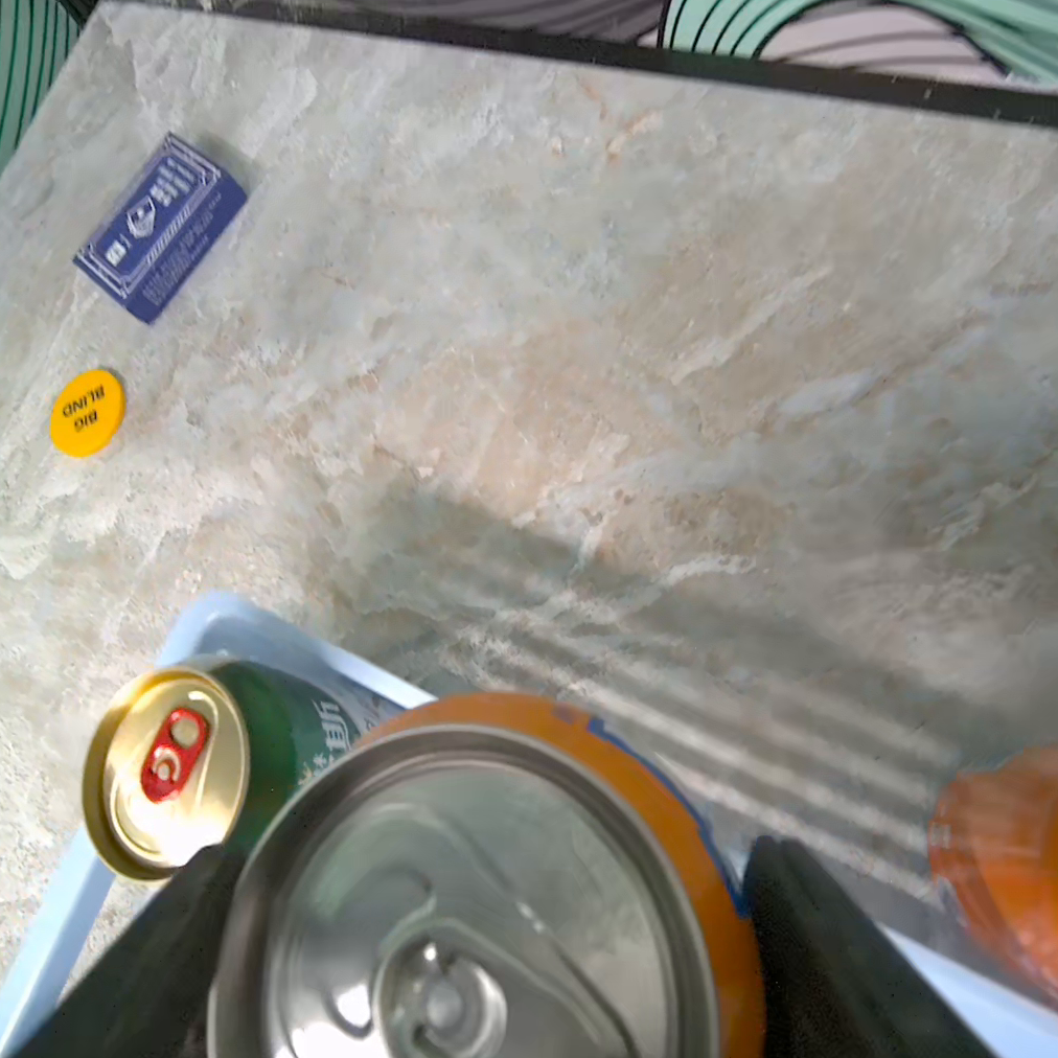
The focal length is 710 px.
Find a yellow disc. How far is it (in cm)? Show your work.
Position in the image: (85, 420)
Edge pixels: (62, 451), (112, 375)
Apparent size = sqrt((112 - 62)**2 + (451 - 375)**2) = 91 px
Real size ~ 5.0 cm
Depth = focal length * real size / apparent size = 710 * 5.0 / 91 = 39.0 cm
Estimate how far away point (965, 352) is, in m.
0.276
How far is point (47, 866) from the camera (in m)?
0.328
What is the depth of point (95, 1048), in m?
0.066
